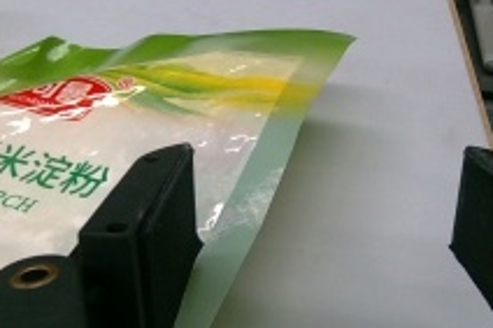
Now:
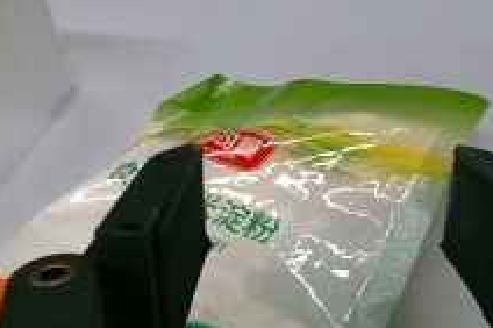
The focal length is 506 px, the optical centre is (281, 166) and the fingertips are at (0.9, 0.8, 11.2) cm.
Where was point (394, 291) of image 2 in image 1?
[242, 241]
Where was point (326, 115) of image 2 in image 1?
[174, 57]
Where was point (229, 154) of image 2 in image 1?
[49, 102]
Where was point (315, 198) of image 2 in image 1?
[154, 141]
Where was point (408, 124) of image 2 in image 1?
[265, 57]
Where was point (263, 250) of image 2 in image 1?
[85, 204]
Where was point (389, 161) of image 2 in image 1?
[243, 93]
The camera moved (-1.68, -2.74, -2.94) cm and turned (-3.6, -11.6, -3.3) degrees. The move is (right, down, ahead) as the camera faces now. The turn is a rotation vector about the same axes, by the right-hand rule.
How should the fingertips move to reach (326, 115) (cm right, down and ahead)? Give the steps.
Same point in image 1: (174, 57)
Lens distortion: small
Corrected for the turn = (174, 57) rotated by (3.6, 11.6, 3.3) degrees = (284, 23)
Disparity in y = 23 - 115 = -92 px
Pixels from centre = 23 - 166 = -143 px
Depth = (focal length × move down - pixels from centre × move ahead) / disparity = (506 × (-2.74) - (-143) × (-2.94)) / (-92) = (-1386.44 - 420.42) / (-92) = -1806.86 / (-92) = 19.6 cm
Right of the camera = (x - centre x) × depth / focal length = (326 - 281) × 19.6 / 506 = 1.7 cm
Down from the camera = (y - centre y) × depth / focal length = (115 - 166) × 19.6 / 506 = -2.0 cm
Offset = (right, down, depth) - fingertips = (1.7, -2.0, 19.6) - (0.9, 0.8, 11.2) = (0.8, -2.8, 8.4) cm
If I closed now, would that point be between the fingertips? no
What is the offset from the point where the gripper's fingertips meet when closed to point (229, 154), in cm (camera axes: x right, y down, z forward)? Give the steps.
Same point in image 1: (49, 102)
Lens distortion: small
Corrected for the turn = (49, 102) rotated by (3.6, 11.6, 3.3) degrees = (167, 65)
Disparity in y = 65 - 154 = -89 px
Pixels from centre = 65 - 166 = -101 px
Depth = (focal length × move down - pixels from centre × move ahead) / disparity = (506 × (-2.74) - (-101) × (-2.94)) / (-89) = (-1386.44 - 296.94) / (-89) = -1683.38 / (-89) = 18.9 cm
Right of the camera = (x - centre x) × depth / focal length = (229 - 281) × 18.9 / 506 = -1.9 cm
Down from the camera = (y - centre y) × depth / focal length = (154 - 166) × 18.9 / 506 = -0.4 cm
Offset = (right, down, depth) - fingertips = (-1.9, -0.4, 18.9) - (0.9, 0.8, 11.2) = (-2.8, -1.2, 7.7) cm
If I closed now, would that point be between the fingertips? no
